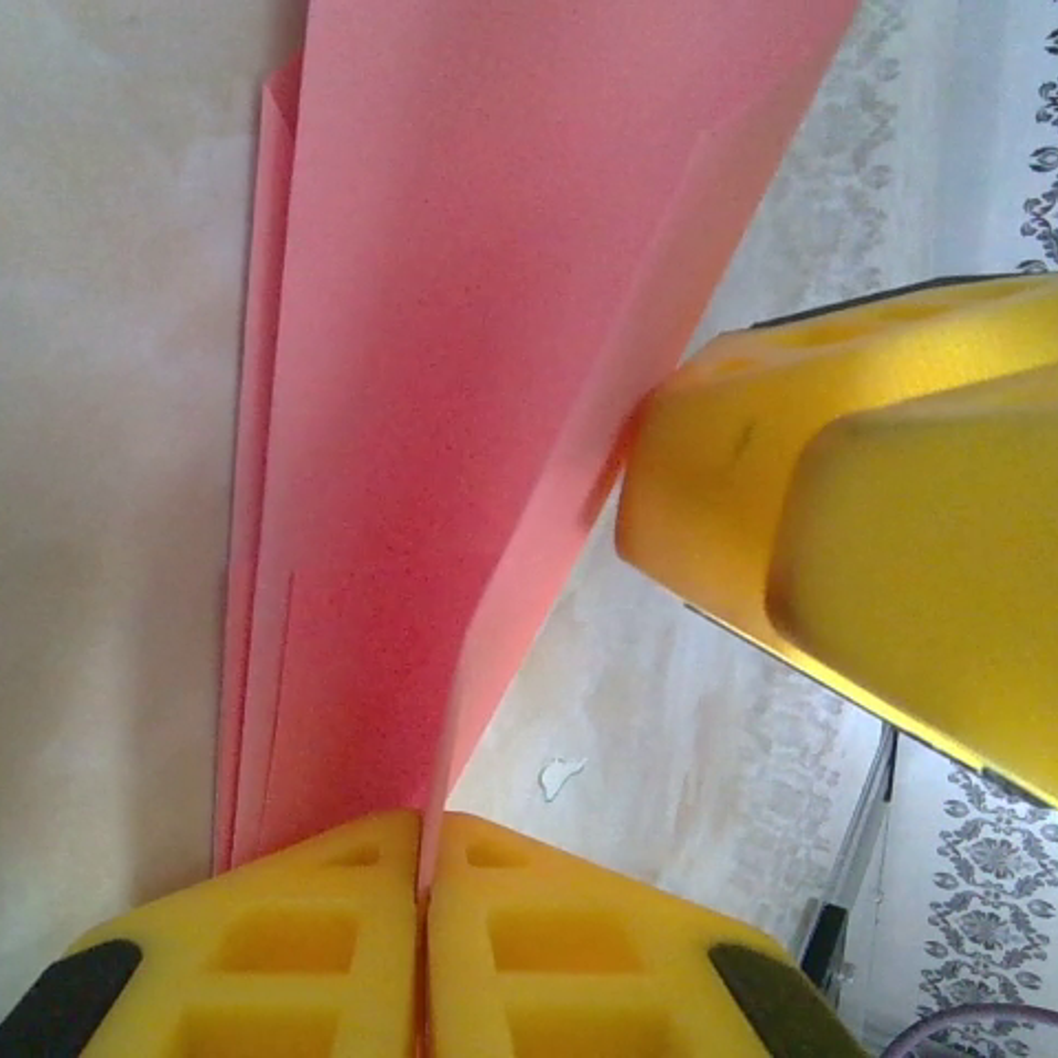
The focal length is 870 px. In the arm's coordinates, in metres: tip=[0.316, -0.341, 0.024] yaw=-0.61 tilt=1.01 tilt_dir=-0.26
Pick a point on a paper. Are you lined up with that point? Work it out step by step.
Paper: pixel (525, 181)
Where the gripper would land, going straight down: (356, 829)
Gap right in the picture: about 0.009 m
Gap up in the picture: about 0.071 m
Picture right, in the arm's axes = (cos(yaw), sin(yaw)) = (cos(-0.61), sin(-0.61)) = (0.820, -0.573)
Picture up, in the arm's axes = (-sin(yaw), cos(yaw)) = (0.573, 0.820)
Move = gap right * picture right + gap up * picture up = 0.009 * (0.820, -0.573) + 0.071 * (0.573, 0.820) = (0.048, 0.053) m
New position = tip + move = (0.316, -0.341) + (0.048, 0.053) = (0.364, -0.288) m
Distance to move = sqrt(0.048^2 + 0.053^2) = 0.072 m
Lined up (within 0.02 m)? 0.072 >= 0.02, so no
